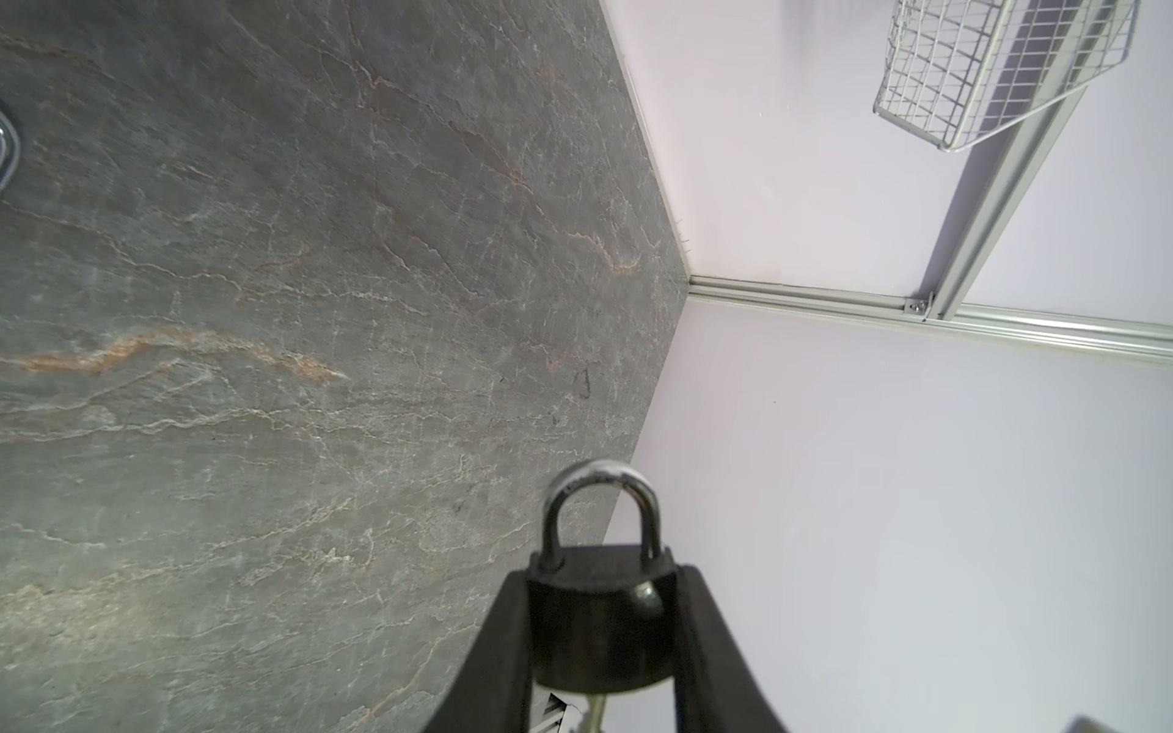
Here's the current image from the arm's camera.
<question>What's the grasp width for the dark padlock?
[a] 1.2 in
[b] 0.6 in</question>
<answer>[a]</answer>
